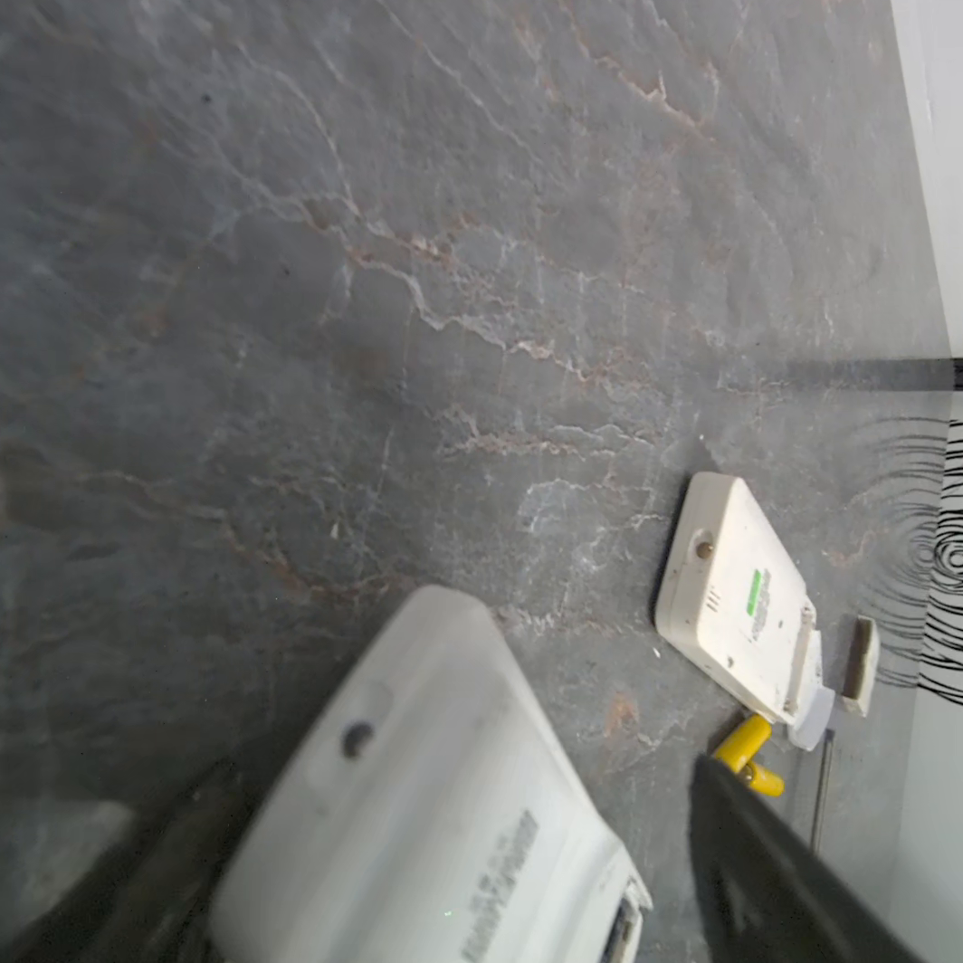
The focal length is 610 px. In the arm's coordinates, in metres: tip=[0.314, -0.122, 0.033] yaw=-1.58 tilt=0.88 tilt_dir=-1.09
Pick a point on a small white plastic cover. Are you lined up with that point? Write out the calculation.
Small white plastic cover: at (430, 853)
Where the gripper would land if it went straight down: (434, 773)
Error right in the image ≈ -0.002 m
Error up in the image ≈ -0.011 m
Image right, in the arm's axes = (cos(yaw), sin(yaw)) = (cos(-1.58), sin(-1.58)) = (-0.009, -1.000)
Image up, in the arm's axes = (-sin(yaw), cos(yaw)) = (1.000, -0.009)
Move = error right × image right + error up × image up = -0.002 × (-0.009, -1.000) + (-0.011) × (1.000, -0.009) = (-0.011, 0.002) m
New position = tip + move = (0.314, -0.122) + (-0.011, 0.002) = (0.303, -0.120) m
Distance to move = √((-0.011)² + 0.002²) = 0.011 m
Lined up (within 0.02 m)? 0.011 < 0.02, so yes
